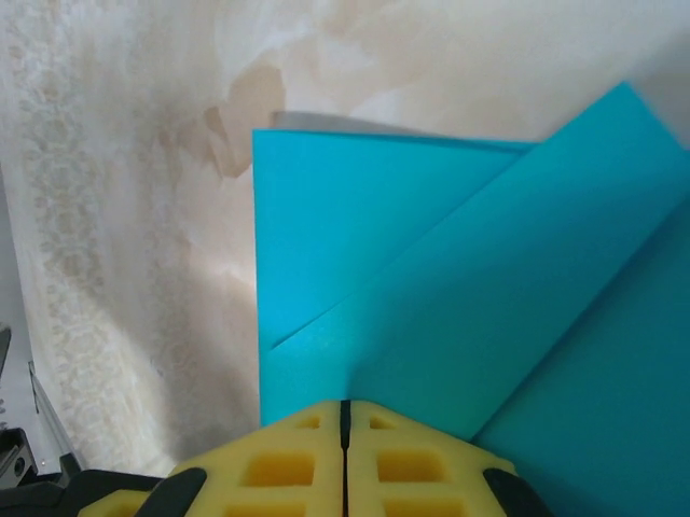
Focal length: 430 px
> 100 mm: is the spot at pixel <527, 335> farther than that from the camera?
No
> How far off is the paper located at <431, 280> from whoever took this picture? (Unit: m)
Roughly 0.072 m
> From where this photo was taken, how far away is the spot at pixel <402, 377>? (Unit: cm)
Roughly 8.1 cm
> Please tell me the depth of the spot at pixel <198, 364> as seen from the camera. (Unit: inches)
Roughly 6.2 in
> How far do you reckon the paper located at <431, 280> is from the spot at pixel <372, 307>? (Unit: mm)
Roughly 15 mm
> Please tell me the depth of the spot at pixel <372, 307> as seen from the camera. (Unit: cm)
Roughly 8.3 cm
